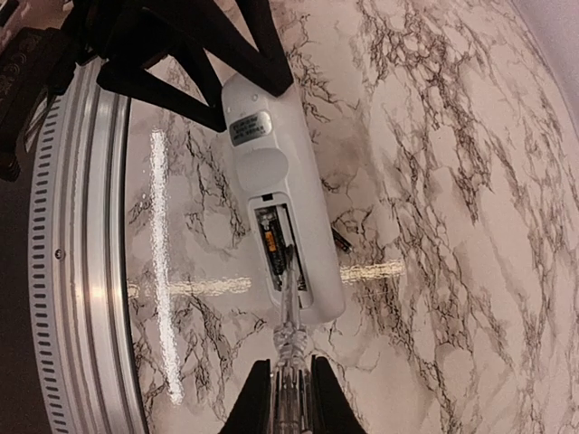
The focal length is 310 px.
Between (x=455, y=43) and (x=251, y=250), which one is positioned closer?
(x=251, y=250)

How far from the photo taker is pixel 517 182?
335 millimetres

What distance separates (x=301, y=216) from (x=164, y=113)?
0.808ft

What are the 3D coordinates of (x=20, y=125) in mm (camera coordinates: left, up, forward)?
(81, 28, 70)

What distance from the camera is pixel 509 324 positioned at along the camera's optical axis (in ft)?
0.972

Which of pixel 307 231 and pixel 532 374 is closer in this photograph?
pixel 307 231

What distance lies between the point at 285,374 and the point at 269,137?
0.330 ft

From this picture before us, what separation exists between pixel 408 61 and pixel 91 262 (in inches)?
17.60

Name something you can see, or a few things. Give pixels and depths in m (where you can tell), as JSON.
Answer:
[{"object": "metal rail", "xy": [86, 271], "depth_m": 0.274}, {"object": "loose battery", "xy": [340, 240]}, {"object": "thin clear-handled stick", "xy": [287, 339]}, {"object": "remote", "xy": [271, 172], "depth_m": 0.144}]

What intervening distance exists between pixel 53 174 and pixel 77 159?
0.116 feet

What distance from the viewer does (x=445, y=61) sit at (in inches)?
14.30

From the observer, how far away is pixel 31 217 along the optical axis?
278mm

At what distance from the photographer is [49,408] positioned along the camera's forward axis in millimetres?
236

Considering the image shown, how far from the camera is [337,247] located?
0.300 metres

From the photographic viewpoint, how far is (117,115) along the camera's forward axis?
1.017 ft

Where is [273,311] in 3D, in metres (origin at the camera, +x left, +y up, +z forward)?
(0.008, -0.090, 0.283)

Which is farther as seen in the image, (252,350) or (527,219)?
(527,219)

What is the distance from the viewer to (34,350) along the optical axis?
0.249 meters
